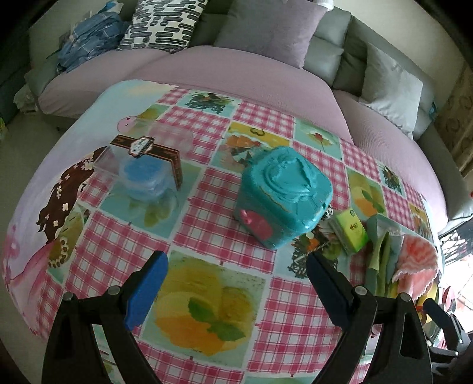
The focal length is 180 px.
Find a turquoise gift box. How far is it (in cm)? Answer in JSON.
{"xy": [284, 195], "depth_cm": 15.0}
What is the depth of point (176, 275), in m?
0.18
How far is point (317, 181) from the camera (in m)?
0.17
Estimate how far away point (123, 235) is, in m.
0.19
